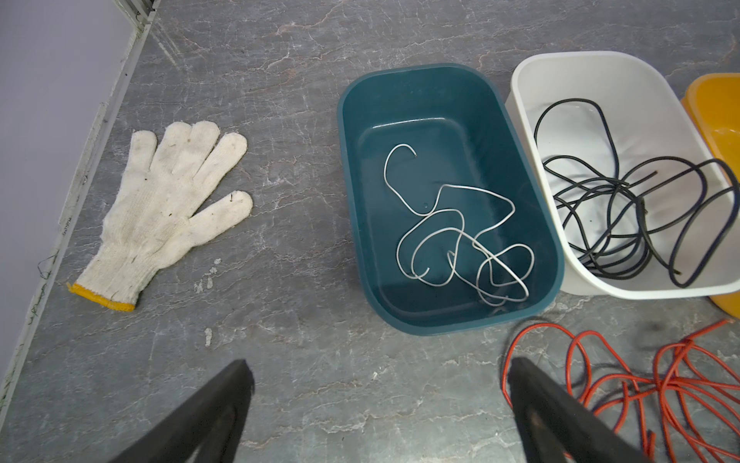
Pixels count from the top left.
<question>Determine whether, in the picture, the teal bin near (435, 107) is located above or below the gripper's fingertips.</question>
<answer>above</answer>
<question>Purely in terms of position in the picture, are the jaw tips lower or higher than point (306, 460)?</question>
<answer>higher</answer>
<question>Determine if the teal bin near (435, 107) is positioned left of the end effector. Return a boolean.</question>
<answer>false</answer>
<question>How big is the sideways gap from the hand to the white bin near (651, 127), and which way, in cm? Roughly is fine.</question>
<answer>right 30 centimeters</answer>
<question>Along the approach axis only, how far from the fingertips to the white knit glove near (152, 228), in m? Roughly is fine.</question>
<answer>0.19 meters</answer>
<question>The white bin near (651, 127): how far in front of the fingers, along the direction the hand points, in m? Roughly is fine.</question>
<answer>0.23 meters</answer>
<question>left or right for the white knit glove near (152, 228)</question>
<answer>left</answer>
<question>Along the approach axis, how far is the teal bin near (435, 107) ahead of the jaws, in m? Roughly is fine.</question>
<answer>0.28 meters</answer>
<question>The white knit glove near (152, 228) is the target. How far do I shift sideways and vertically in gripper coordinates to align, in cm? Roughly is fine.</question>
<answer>left 23 centimeters, down 4 centimeters</answer>
